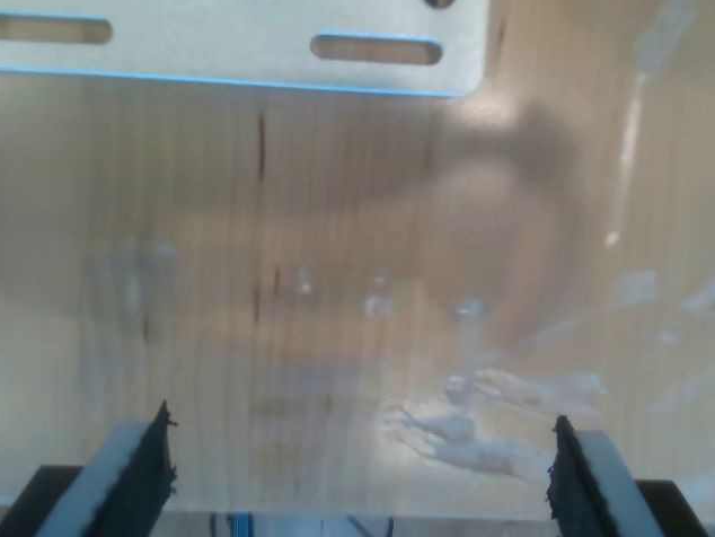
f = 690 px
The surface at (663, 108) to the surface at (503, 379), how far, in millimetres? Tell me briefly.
75 mm or so.
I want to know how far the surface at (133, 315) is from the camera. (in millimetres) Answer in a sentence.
I'd estimate 165 mm.
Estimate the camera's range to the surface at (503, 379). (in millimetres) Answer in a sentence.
That's 173 mm.
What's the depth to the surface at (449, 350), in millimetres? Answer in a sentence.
Its depth is about 171 mm.
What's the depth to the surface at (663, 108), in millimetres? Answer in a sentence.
I'd estimate 161 mm.
